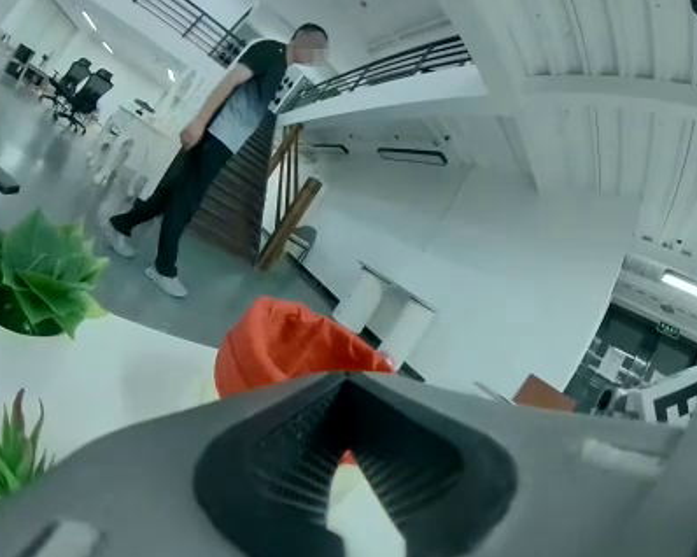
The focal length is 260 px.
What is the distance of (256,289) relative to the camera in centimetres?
247.9

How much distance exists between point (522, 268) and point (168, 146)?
346.5 centimetres

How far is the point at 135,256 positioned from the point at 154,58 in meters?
4.10

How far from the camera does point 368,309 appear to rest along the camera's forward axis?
8.900 ft

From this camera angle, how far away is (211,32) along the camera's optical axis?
334.7 centimetres

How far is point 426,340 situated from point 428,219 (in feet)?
4.45

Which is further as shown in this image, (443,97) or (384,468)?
(443,97)

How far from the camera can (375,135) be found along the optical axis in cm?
336.7

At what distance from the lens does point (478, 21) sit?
101.7 centimetres

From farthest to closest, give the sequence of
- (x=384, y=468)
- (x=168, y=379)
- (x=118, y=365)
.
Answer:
(x=168, y=379)
(x=118, y=365)
(x=384, y=468)

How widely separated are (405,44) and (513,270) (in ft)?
13.16

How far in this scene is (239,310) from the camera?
6.402 ft

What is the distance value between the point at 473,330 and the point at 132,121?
3.69 metres

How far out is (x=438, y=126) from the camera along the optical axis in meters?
2.53

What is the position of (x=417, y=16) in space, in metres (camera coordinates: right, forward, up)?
(1.133, 2.877, 4.042)

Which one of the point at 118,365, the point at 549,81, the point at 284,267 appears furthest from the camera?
the point at 284,267

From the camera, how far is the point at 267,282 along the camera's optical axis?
110.74 inches

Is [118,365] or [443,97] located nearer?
[118,365]

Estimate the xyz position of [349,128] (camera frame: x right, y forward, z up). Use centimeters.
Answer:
(2.2, 357.7, 225.1)

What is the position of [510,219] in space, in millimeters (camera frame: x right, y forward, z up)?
(1640, 2387, 556)

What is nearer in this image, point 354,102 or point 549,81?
point 549,81

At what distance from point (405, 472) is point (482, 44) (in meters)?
2.02

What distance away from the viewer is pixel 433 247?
110.77 inches
